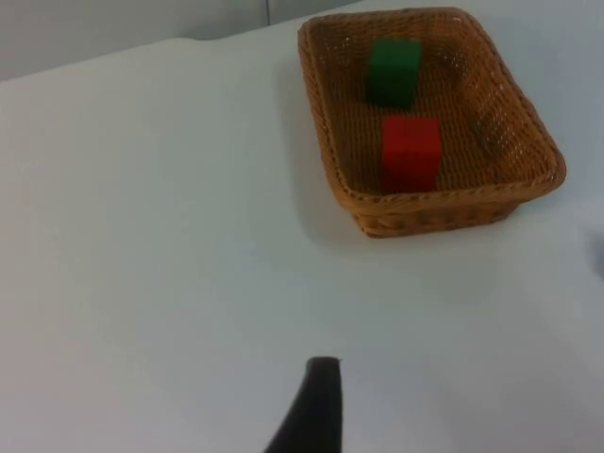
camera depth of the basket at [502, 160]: 54.2 cm
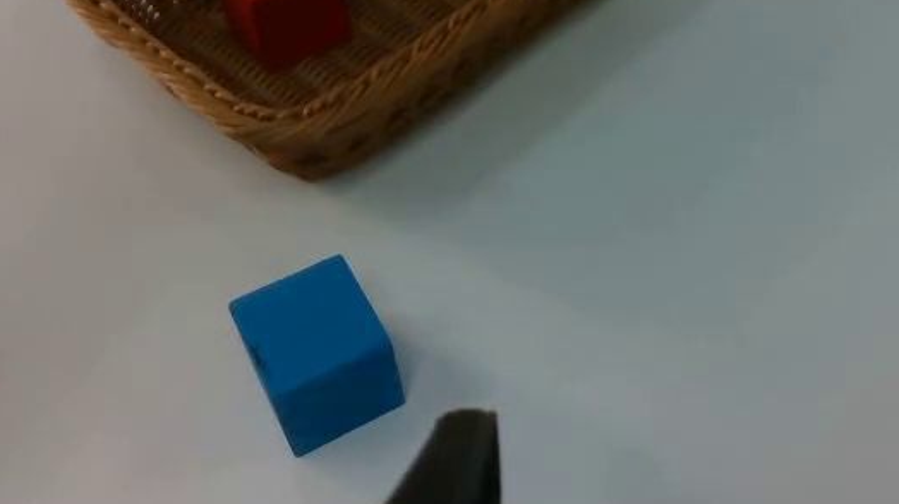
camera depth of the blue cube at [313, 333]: 40.3 cm
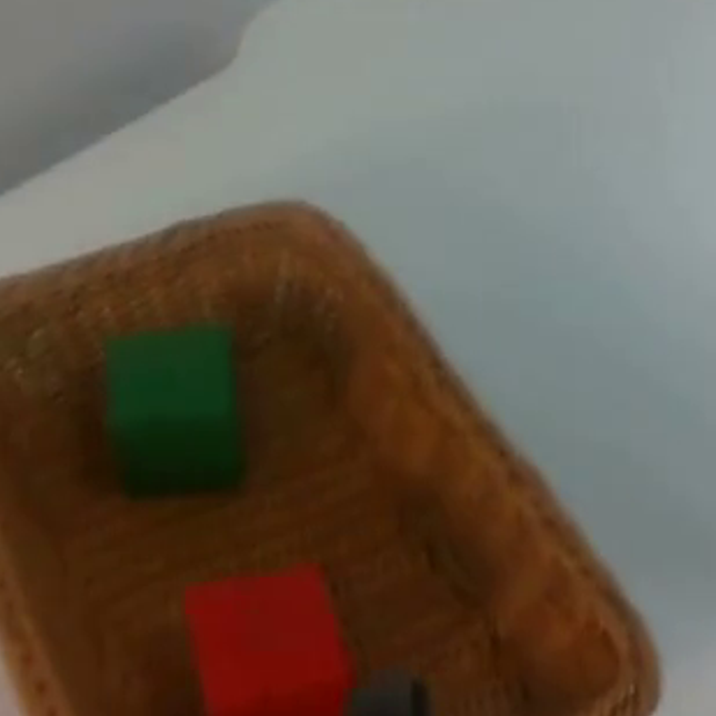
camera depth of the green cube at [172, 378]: 55.4 cm
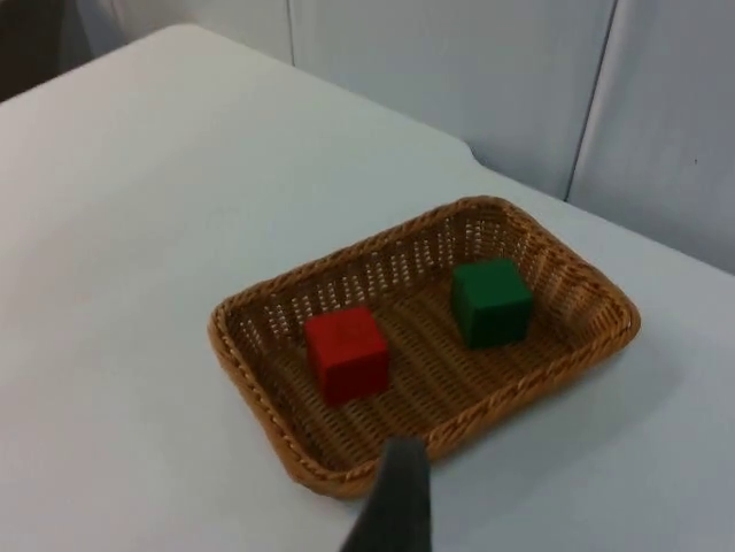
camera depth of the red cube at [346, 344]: 50.8 cm
